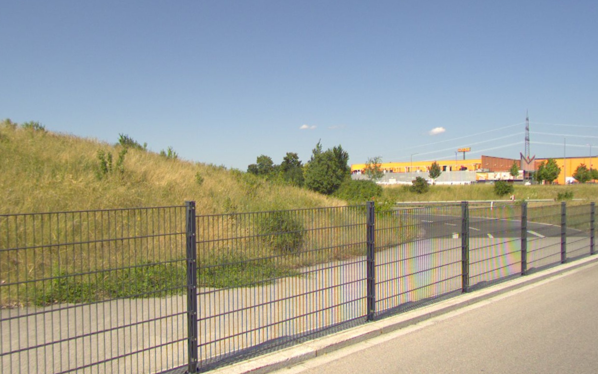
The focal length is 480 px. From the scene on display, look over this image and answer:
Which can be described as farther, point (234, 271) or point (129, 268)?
point (234, 271)

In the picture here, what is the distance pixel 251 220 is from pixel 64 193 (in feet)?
19.6

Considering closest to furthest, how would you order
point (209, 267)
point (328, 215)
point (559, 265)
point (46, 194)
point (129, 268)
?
point (129, 268) < point (209, 267) < point (559, 265) < point (46, 194) < point (328, 215)

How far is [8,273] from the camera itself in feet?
25.2

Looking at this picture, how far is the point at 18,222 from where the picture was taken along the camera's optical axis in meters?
11.4

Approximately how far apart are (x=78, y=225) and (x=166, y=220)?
2.80 meters

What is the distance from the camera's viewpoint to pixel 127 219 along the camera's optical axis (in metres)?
12.1

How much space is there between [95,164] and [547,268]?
16043mm

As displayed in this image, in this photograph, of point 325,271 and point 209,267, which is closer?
point 209,267

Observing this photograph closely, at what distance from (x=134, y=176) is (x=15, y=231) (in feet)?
24.9

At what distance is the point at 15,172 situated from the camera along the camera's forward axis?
1499 centimetres

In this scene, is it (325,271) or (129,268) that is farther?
(325,271)

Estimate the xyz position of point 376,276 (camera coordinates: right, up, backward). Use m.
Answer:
(1.55, -1.76, -10.03)

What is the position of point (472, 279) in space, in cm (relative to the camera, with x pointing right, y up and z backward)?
(308, -160, -901)

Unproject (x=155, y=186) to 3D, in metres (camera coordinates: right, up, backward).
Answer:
(-5.58, 0.01, -17.95)

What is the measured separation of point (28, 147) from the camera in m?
18.6

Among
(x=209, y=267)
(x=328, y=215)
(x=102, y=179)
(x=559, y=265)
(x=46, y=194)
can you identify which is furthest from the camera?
(x=328, y=215)

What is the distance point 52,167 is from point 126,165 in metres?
3.73

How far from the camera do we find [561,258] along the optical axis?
38.9ft

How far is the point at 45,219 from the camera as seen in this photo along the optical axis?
1182cm

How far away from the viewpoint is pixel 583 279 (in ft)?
30.3

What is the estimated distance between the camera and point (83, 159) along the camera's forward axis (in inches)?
722

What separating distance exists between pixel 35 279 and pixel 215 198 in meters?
10.6
